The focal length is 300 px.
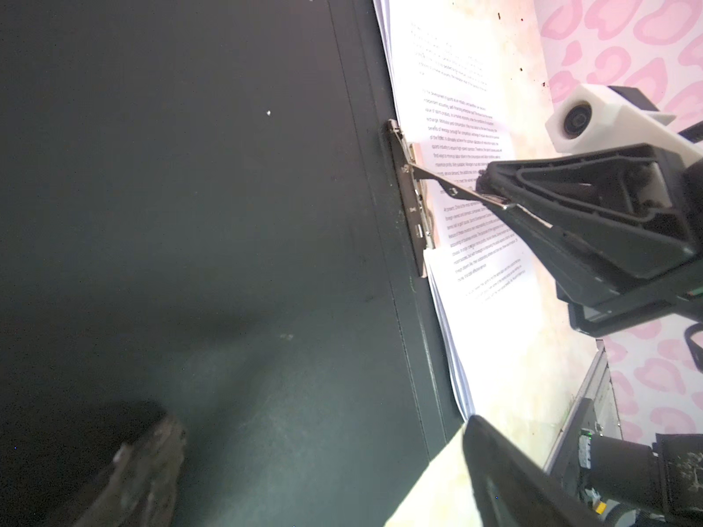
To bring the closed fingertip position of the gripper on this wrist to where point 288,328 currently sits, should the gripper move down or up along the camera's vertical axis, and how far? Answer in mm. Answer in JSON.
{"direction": "up", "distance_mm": 24}

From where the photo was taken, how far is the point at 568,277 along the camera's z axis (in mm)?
166

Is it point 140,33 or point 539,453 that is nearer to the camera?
point 140,33

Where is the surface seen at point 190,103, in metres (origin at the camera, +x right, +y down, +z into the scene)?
(-0.062, -0.057, 0.106)

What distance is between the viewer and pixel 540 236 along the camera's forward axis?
16.4 cm

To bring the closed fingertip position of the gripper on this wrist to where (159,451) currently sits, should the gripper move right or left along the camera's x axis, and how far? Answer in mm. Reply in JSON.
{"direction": "left", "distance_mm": 42}

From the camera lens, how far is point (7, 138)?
0.229 feet

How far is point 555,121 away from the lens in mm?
225

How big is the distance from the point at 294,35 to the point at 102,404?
0.553ft

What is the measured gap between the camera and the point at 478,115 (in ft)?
1.028

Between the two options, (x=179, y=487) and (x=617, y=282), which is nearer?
(x=179, y=487)

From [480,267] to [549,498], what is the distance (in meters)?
0.215

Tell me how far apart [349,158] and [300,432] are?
131mm

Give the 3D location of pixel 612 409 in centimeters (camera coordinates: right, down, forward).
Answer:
(48.5, 25.5, 61.1)

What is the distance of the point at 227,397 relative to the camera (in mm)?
105

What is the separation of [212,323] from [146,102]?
0.251ft

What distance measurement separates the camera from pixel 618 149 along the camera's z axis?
0.538 feet

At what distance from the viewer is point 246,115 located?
123mm

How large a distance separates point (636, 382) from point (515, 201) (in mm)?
689

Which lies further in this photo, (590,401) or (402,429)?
(590,401)

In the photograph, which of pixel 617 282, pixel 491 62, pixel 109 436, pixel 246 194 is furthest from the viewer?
pixel 491 62

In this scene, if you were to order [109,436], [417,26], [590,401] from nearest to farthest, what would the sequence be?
[109,436], [417,26], [590,401]

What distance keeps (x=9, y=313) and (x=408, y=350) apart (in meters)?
0.174

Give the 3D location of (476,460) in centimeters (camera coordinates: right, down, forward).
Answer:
(3.6, 5.4, 9.1)

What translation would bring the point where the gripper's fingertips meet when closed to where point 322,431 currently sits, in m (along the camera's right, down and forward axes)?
(-0.003, 0.020, 0.040)

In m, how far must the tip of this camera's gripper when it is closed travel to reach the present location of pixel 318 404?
0.041

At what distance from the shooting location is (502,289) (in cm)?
29.9
